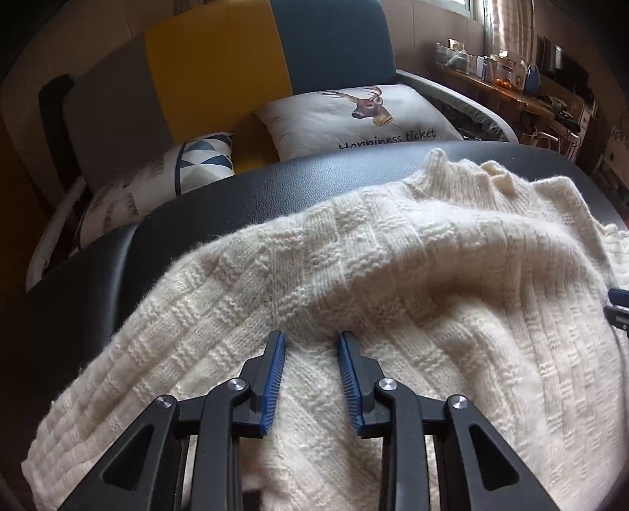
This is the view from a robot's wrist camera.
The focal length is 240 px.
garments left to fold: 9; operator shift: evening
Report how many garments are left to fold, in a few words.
9 garments left

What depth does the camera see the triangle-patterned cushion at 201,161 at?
about 490mm

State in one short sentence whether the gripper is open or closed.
The gripper is open.

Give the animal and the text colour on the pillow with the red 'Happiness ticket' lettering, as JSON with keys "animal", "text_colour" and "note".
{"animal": "deer", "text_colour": "black", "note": "The 'Happiness ticket' lettering is black, not red."}

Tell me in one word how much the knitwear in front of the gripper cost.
Unknown

